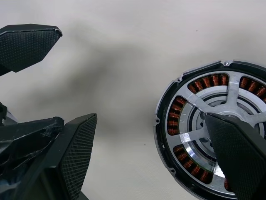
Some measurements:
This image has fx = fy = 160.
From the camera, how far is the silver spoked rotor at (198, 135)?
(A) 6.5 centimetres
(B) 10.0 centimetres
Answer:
B
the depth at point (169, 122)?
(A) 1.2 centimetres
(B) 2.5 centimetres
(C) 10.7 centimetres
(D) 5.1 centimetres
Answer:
C
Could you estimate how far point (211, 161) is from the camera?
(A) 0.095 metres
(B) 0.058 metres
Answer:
A
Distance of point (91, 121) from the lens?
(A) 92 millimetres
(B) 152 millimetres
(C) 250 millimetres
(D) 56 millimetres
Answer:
A
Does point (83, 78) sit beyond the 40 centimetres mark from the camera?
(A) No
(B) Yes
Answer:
A
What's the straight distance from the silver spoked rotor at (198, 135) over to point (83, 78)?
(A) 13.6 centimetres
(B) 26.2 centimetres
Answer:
A
